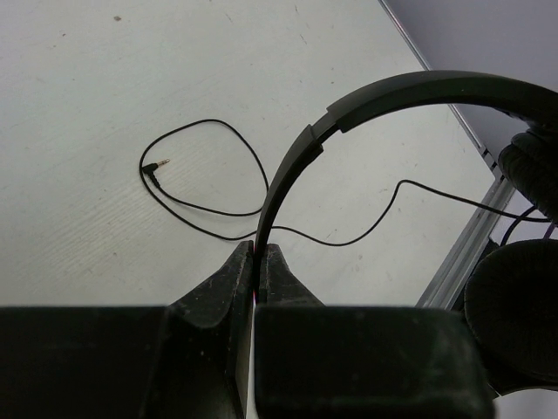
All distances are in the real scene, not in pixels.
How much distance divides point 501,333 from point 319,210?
0.866 ft

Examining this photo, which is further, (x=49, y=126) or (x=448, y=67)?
(x=448, y=67)

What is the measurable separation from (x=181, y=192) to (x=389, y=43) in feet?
1.362

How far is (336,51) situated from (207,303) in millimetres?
477

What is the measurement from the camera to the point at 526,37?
0.510 m

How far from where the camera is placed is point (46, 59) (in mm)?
308

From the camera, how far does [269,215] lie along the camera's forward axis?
0.122 m

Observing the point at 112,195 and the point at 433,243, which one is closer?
the point at 112,195

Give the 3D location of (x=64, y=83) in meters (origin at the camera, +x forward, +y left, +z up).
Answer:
(0.311, 0.192, 0.119)

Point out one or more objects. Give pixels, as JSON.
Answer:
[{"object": "thin cord", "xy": [202, 120]}]

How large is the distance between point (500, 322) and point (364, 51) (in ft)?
1.478

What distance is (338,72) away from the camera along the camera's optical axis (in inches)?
18.57

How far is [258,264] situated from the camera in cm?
12.8

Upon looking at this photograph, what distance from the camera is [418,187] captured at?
1.642 ft

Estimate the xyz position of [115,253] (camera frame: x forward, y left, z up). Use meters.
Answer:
(0.305, 0.140, -0.036)

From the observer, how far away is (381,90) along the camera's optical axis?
10.5 cm

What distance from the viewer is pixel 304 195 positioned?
40.8 centimetres
